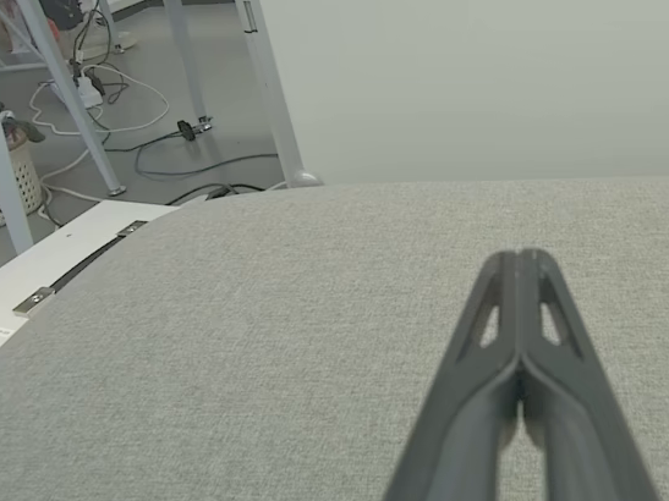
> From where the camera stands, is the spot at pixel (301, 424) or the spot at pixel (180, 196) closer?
the spot at pixel (301, 424)
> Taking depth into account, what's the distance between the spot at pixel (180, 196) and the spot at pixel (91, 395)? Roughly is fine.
1115 mm
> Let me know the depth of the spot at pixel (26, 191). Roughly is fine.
1450 mm
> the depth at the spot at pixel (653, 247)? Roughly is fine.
328 mm
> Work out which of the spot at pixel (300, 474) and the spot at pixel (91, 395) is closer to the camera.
the spot at pixel (300, 474)
